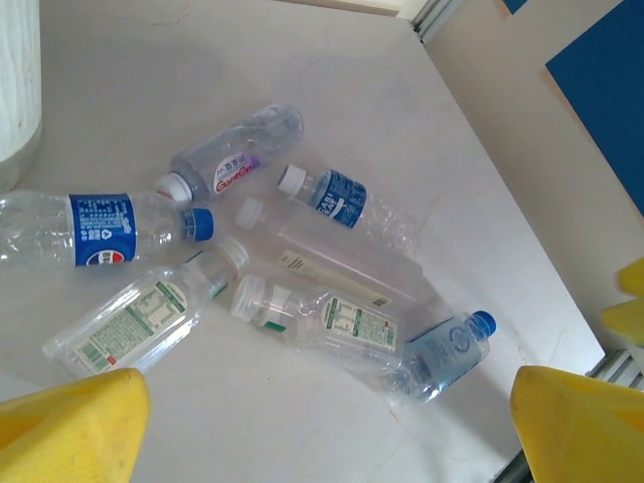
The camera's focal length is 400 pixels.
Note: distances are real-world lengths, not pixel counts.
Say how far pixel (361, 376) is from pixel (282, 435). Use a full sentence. The vector from pixel (361, 376) to pixel (282, 435) has a length of 102 millimeters.
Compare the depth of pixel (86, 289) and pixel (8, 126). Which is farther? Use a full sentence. Of the two, pixel (86, 289) and pixel (8, 126), the farther is pixel (86, 289).
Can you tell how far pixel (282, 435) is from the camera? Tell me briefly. The camera's distance to pixel (282, 435) comes out to 347 millimeters.
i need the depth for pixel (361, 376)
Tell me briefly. The camera's distance to pixel (361, 376) comes out to 408 millimeters.
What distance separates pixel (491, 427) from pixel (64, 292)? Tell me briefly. Going straight from pixel (491, 427) to pixel (64, 292) covers 467 millimeters.
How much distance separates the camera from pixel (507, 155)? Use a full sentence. From the viewpoint of this photo, pixel (507, 155) is 762 millimeters away.
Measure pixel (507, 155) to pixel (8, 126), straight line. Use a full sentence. In the real scene, pixel (507, 155) and pixel (8, 126) are separated by 762 millimeters, point to point.
